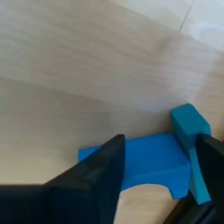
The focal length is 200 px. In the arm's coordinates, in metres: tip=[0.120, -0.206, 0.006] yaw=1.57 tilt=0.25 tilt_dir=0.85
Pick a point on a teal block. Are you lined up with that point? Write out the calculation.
Teal block: pixel (188, 124)
Spot straight below the gripper: (149, 123)
Offset right in the picture ≈ 0.017 m
Offset up in the picture ≈ 0.008 m
Picture right, in the arm's axes = (cos(yaw), sin(yaw)) = (cos(1.57), sin(1.57)) = (0.001, 1.000)
Picture up, in the arm's axes = (-sin(yaw), cos(yaw)) = (-1.000, 0.001)
Move = offset right · picture right + offset up · picture up = 0.017 · (0.001, 1.000) + 0.008 · (-1.000, 0.001) = (-0.008, 0.017) m
Target = tip + move = (0.120, -0.206) + (-0.008, 0.017) = (0.112, -0.189) m
Distance to move = √((-0.008)² + 0.017²) = 0.019 m
Lined up (within 0.02 m)? 0.019 < 0.02, so yes
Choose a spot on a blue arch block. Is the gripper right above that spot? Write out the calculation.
Blue arch block: pixel (149, 163)
Spot straight below the gripper: (149, 123)
Offset right in the picture ≈ -0.006 m
Offset up in the picture ≈ -0.010 m
Picture right, in the arm's axes = (cos(yaw), sin(yaw)) = (cos(1.57), sin(1.57)) = (0.001, 1.000)
Picture up, in the arm's axes = (-sin(yaw), cos(yaw)) = (-1.000, 0.001)
Move = offset right · picture right + offset up · picture up = -0.006 · (0.001, 1.000) + (-0.010) · (-1.000, 0.001) = (0.010, -0.006) m
Target = tip + move = (0.120, -0.206) + (0.010, -0.006) = (0.130, -0.212) m
Distance to move = √(0.010² + (-0.006)²) = 0.012 m
Lined up (within 0.02 m)? 0.012 < 0.02, so yes
